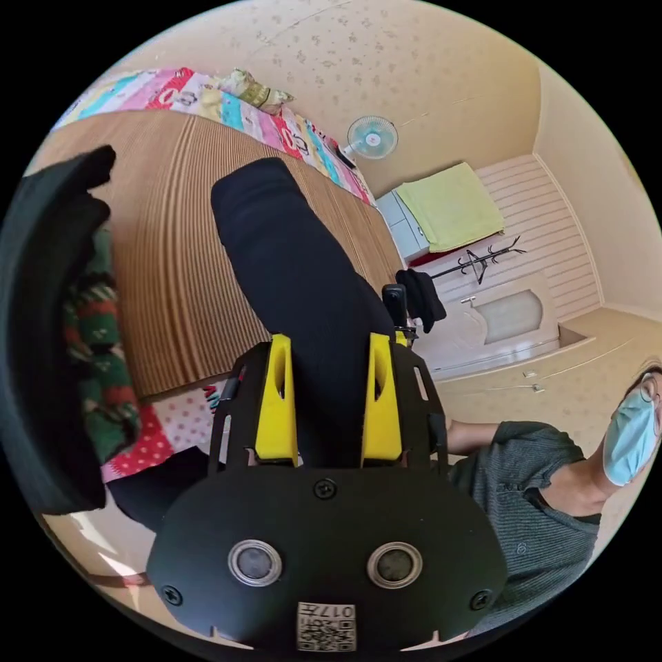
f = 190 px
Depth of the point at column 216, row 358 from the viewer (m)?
0.35 meters

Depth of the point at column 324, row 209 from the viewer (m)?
0.86 meters

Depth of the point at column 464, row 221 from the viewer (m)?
2.02 meters

